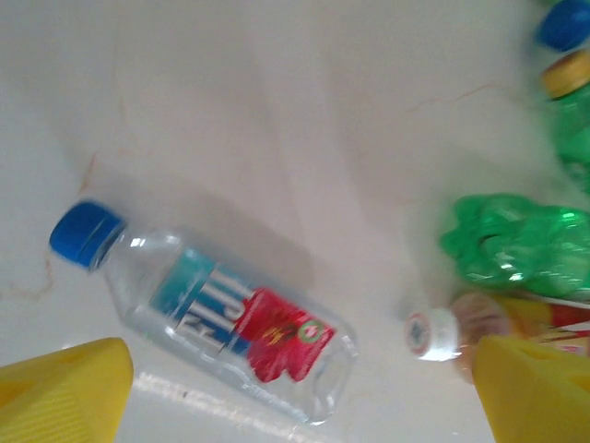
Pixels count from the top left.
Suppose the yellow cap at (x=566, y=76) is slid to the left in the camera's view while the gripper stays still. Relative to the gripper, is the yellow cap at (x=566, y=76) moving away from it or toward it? Toward it.
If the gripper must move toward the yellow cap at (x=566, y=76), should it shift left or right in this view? Right.
